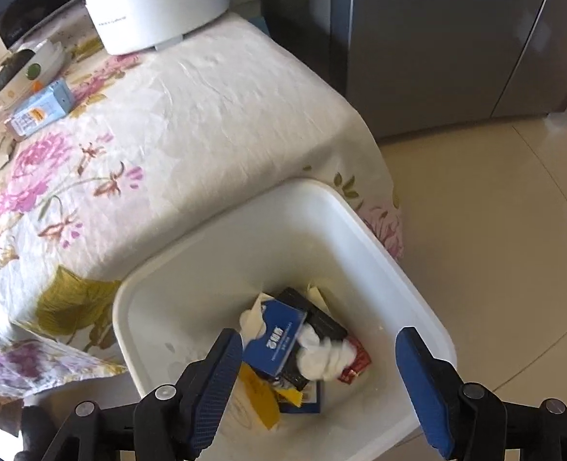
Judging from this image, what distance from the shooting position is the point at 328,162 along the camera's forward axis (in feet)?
0.760

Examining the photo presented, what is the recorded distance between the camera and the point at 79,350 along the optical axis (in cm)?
24.4

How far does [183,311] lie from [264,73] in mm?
261

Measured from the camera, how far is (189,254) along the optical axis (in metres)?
0.244

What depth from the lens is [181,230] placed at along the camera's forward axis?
21.5 centimetres

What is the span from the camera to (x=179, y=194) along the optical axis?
20.4 cm

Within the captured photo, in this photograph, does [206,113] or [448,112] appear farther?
[448,112]

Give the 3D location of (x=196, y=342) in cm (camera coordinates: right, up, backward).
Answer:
(-11.4, -14.0, -35.3)

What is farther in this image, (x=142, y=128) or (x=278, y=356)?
(x=278, y=356)

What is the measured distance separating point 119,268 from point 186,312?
12.5 centimetres

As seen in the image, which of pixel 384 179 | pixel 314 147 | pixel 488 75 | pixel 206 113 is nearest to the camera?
pixel 314 147

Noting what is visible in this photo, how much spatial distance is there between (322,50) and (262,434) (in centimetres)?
59.5

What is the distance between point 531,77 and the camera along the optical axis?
456 millimetres

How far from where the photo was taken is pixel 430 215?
0.513 metres

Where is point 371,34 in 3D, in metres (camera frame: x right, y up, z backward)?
(0.113, 0.280, -0.342)

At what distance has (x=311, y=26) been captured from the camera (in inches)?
17.59

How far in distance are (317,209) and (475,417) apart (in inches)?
8.75

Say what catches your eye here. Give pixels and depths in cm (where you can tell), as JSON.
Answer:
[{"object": "grey fridge", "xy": [454, 13]}, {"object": "white trash bin", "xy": [182, 265], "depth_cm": 25.1}, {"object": "blue box", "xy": [277, 338], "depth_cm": 34.5}]
